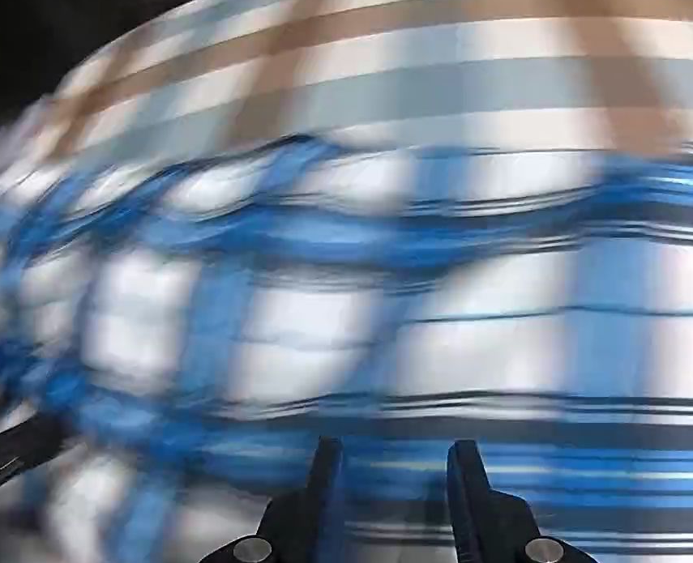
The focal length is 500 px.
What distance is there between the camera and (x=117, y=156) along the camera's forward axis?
14.63 inches

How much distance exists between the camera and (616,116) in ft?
0.80

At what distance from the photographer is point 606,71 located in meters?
0.27

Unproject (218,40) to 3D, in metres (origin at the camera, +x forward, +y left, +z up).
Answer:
(0.447, 0.129, 0.237)

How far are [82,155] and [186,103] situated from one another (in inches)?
4.27

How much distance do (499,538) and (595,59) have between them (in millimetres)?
305

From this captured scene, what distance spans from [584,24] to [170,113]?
0.32m

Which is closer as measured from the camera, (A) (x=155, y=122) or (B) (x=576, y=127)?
(B) (x=576, y=127)

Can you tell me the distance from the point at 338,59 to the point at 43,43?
1.69m

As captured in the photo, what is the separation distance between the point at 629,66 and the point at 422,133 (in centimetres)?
14.5

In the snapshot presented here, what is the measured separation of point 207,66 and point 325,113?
0.18 meters

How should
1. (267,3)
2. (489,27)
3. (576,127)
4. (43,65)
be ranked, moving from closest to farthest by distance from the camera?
(576,127) → (489,27) → (267,3) → (43,65)

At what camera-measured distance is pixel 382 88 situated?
31.1 cm

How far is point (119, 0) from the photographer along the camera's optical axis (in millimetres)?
1431

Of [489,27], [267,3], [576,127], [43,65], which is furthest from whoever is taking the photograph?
[43,65]

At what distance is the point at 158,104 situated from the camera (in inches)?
15.80

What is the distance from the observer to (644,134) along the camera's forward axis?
231 mm

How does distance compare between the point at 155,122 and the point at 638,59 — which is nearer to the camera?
the point at 638,59

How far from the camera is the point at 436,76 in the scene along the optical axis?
0.30m

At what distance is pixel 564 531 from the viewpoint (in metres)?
0.13

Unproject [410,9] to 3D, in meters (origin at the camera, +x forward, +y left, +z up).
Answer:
(0.372, -0.047, 0.225)

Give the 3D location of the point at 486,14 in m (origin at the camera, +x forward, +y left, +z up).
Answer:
(0.339, -0.101, 0.207)

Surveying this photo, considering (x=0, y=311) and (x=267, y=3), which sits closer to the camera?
(x=0, y=311)
